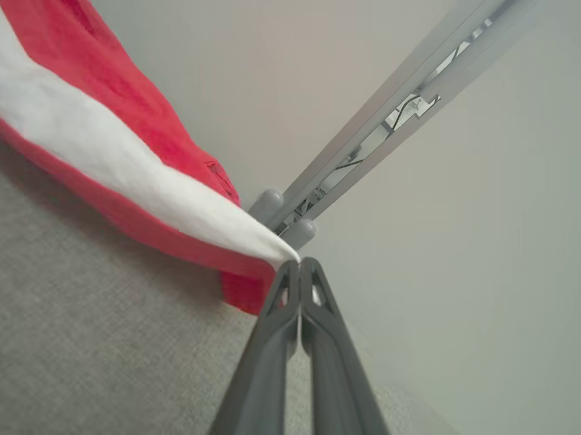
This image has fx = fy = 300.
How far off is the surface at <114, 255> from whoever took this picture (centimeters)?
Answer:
It's about 15.5 cm away.
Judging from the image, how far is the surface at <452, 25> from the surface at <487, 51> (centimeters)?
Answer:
About 4.9 cm apart.
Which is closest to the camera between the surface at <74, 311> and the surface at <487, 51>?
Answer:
The surface at <74, 311>.
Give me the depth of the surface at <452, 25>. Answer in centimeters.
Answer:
Roughly 32.2 cm.
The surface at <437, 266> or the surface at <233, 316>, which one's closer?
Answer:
The surface at <233, 316> is closer to the camera.
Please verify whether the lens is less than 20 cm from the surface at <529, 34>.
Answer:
no
